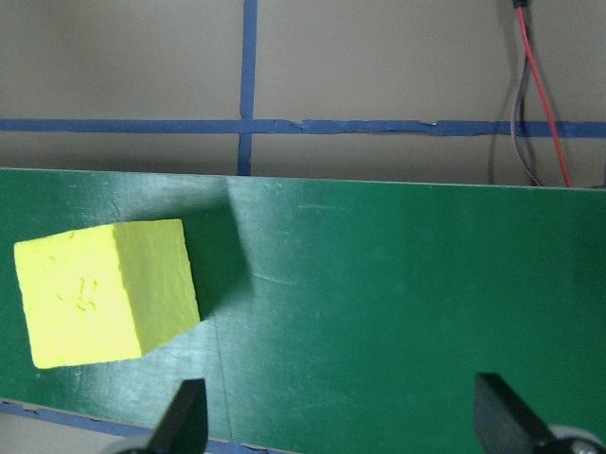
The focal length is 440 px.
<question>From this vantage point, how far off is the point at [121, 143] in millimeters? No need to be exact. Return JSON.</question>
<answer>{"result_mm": 335}</answer>
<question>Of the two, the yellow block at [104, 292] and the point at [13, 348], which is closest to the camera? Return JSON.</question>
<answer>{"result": "yellow block at [104, 292]"}</answer>
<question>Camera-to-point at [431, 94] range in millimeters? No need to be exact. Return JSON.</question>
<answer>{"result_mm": 284}</answer>
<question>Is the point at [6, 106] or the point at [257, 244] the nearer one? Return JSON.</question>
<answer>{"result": "point at [257, 244]"}</answer>
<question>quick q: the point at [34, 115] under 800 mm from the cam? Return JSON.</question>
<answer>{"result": true}</answer>
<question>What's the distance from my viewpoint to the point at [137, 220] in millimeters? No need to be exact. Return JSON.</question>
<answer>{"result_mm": 255}</answer>
